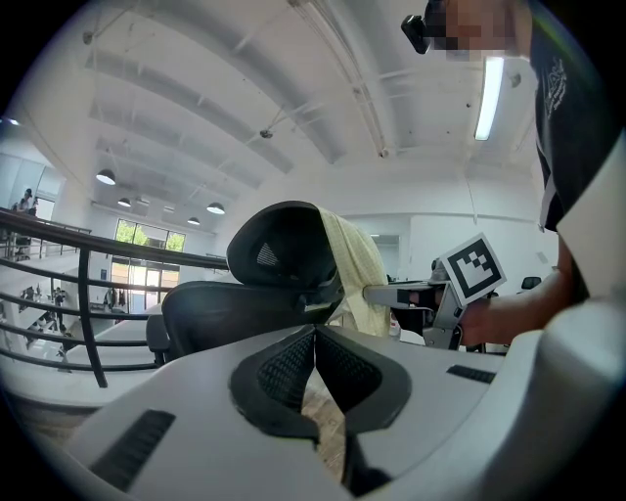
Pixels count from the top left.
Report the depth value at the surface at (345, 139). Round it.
2.5 m.
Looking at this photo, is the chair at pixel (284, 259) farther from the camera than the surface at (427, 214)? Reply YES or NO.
NO.
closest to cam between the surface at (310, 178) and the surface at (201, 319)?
The surface at (201, 319).
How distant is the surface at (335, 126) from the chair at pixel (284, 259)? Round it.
3.1 m.
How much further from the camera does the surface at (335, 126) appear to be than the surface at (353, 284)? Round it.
2.0 m.
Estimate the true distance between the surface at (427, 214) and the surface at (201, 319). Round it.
3.0 m.
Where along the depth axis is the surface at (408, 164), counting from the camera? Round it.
2.3 m.
